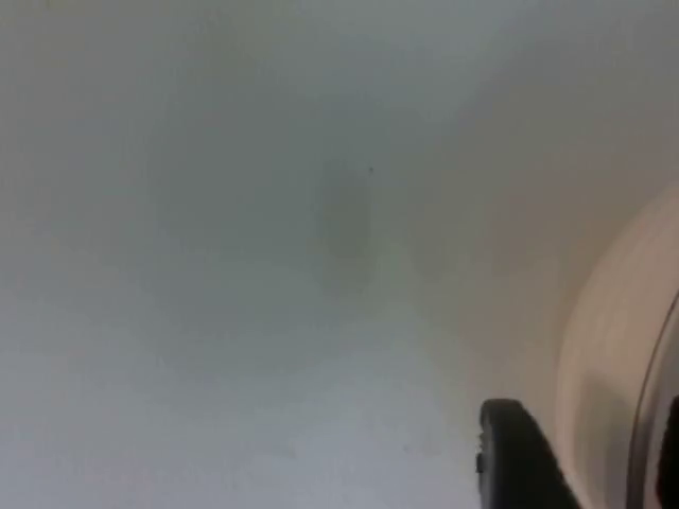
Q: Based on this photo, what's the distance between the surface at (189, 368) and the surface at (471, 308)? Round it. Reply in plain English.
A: The direct distance between the surface at (189, 368) and the surface at (471, 308) works out to 8 centimetres.
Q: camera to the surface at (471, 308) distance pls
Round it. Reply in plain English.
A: Relative to the camera, the surface at (471, 308) sits at a depth of 18 centimetres.
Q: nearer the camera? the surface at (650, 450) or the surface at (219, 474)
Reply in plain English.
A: Of the surface at (650, 450) and the surface at (219, 474), the shallower in depth is the surface at (650, 450).
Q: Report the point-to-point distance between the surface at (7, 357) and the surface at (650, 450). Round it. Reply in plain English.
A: In the real scene, the surface at (7, 357) and the surface at (650, 450) are separated by 14 centimetres, point to point.
